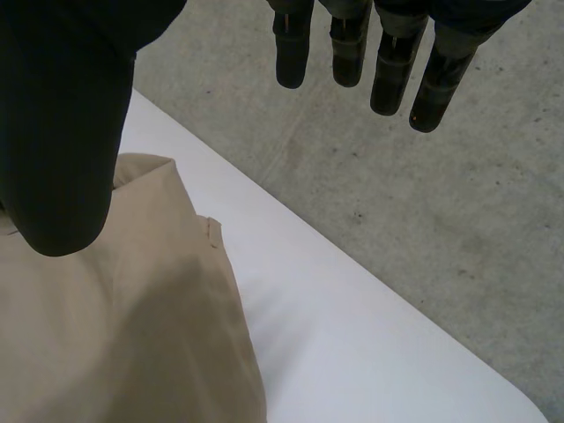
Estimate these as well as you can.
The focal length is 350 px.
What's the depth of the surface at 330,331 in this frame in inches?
17.4 inches

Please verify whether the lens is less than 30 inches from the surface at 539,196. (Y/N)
Y

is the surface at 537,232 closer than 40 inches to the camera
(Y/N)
Y

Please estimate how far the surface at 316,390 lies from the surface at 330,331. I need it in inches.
4.0 inches

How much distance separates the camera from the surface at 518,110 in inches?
21.1 inches

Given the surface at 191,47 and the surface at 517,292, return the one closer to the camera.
The surface at 517,292

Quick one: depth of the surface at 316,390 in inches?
13.7 inches

